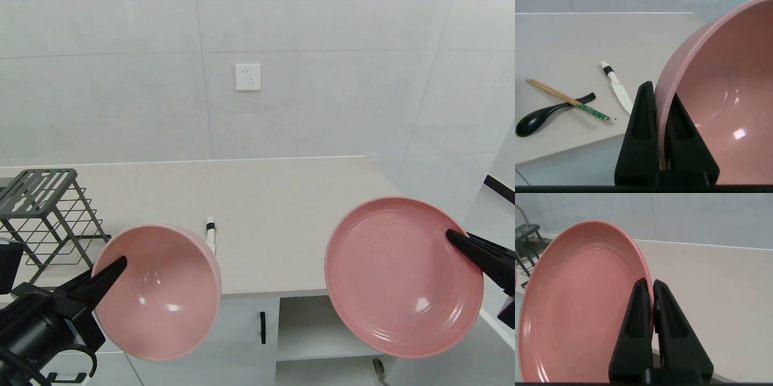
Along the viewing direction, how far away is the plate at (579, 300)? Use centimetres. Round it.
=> 16 centimetres
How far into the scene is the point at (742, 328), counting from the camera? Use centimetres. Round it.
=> 40 centimetres
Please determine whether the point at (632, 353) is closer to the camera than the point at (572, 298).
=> yep
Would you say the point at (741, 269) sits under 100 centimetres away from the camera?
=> yep
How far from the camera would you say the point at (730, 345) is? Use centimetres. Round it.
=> 37 centimetres
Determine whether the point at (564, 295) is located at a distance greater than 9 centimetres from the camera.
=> yep
